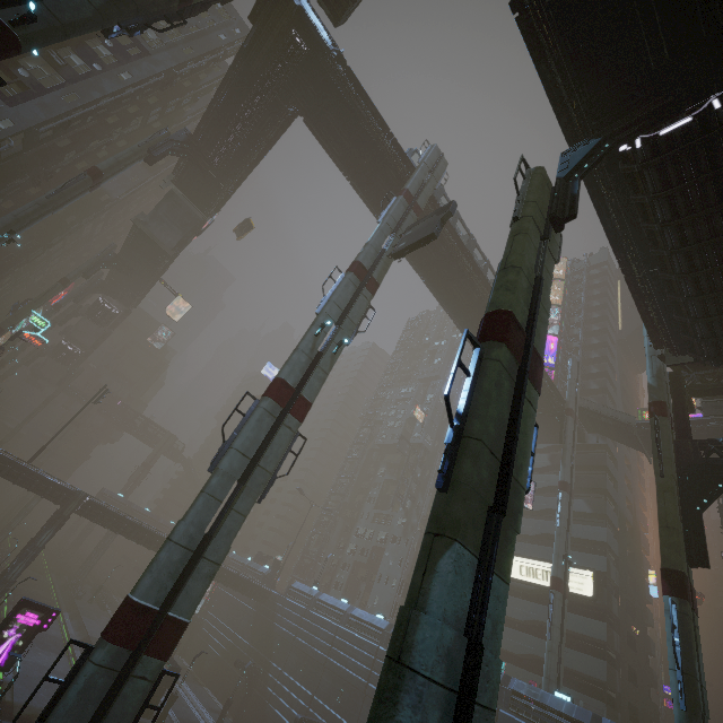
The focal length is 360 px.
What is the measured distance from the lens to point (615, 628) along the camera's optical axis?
36281 millimetres

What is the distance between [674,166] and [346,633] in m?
44.7

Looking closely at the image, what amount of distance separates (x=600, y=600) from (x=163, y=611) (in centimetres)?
4107

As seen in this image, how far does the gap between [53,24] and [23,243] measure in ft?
150

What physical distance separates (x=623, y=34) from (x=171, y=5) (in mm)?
18315

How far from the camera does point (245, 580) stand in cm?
4631

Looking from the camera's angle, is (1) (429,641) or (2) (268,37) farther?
(2) (268,37)

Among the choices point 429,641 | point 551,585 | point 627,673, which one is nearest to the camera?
point 429,641

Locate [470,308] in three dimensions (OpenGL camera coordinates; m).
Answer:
(11.25, 5.42, -37.31)

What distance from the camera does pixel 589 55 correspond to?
12031mm

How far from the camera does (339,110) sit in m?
27.8

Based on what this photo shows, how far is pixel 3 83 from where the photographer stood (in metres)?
11.6

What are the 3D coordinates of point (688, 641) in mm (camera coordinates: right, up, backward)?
(12574, -10750, -13898)

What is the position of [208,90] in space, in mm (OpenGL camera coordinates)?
(-20682, 36556, -48844)

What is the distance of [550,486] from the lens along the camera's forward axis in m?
46.0

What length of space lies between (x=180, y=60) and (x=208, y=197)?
13.4m

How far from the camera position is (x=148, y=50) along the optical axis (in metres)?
35.3

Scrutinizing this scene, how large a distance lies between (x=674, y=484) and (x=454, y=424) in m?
18.3

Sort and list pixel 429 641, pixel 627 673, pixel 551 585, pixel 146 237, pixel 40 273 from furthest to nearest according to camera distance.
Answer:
pixel 40 273
pixel 146 237
pixel 627 673
pixel 551 585
pixel 429 641

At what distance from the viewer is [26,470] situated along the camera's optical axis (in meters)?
34.6

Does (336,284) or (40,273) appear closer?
(336,284)

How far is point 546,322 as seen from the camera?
33.6 feet

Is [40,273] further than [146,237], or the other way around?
[40,273]
